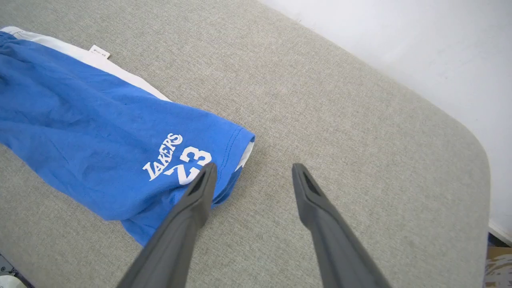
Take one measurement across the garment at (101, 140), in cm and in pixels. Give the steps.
Physical size: about 12.7 cm
Endpoints: (73, 198), (129, 83)
Size in the image = sqrt((129 - 73)^2 + (198 - 83)^2) = 128 px
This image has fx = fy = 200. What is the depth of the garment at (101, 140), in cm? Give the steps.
Depth = focal length * physical size / size in the image = 200 * 12.7 / 128 = 19.8 cm
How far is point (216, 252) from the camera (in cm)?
19.1
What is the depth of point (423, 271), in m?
0.21
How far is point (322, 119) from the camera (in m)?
0.26
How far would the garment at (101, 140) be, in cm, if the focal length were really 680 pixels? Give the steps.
Depth = focal length * physical size / size in the image = 680 * 12.7 / 128 = 67.5 cm
